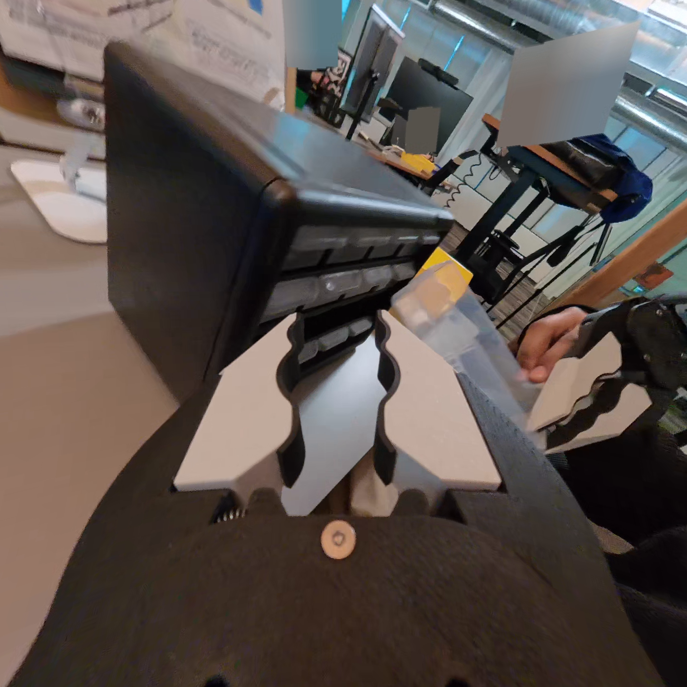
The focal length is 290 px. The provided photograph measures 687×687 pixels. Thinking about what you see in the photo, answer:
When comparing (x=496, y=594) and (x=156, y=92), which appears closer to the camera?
(x=496, y=594)

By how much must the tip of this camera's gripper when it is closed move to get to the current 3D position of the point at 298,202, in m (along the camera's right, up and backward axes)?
(-0.020, 0.048, 0.024)

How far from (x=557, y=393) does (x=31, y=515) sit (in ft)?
1.131

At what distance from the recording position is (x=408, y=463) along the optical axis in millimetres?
68

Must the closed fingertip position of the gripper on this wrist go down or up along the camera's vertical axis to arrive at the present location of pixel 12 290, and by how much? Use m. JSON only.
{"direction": "up", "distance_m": 0.032}

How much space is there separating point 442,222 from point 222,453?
288mm

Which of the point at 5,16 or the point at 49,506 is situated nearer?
the point at 49,506

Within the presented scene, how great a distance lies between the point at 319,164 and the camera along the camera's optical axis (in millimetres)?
178

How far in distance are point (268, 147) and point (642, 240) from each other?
9.905 ft

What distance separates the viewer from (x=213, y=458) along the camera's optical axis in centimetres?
6.7

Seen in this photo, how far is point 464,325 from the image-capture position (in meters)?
0.193

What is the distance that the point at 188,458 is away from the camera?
0.068 meters

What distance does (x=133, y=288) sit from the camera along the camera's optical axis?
0.754 feet

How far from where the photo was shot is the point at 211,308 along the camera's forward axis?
17.2 cm

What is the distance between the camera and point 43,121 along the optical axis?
23.6 centimetres

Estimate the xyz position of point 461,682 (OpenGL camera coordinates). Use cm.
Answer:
(1.5, -4.4, -3.7)

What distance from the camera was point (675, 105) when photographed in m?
3.734

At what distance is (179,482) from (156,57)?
244mm

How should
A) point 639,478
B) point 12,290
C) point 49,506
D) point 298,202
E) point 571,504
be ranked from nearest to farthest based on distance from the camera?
point 571,504, point 298,202, point 49,506, point 12,290, point 639,478

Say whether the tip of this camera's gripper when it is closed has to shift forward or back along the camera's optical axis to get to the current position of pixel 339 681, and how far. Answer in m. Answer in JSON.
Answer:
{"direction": "back", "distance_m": 0.116}

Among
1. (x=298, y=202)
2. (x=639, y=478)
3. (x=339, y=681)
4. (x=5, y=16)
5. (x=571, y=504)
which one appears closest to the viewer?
(x=339, y=681)

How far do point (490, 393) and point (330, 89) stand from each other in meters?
3.221

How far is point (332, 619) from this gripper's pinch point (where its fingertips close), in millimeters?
124

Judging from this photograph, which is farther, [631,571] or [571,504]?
[631,571]

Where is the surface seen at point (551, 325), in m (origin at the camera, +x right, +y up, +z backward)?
(0.183, 0.016, -0.254)

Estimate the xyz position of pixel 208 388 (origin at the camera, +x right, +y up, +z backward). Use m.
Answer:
(-0.041, -0.014, -0.088)

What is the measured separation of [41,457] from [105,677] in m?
0.228
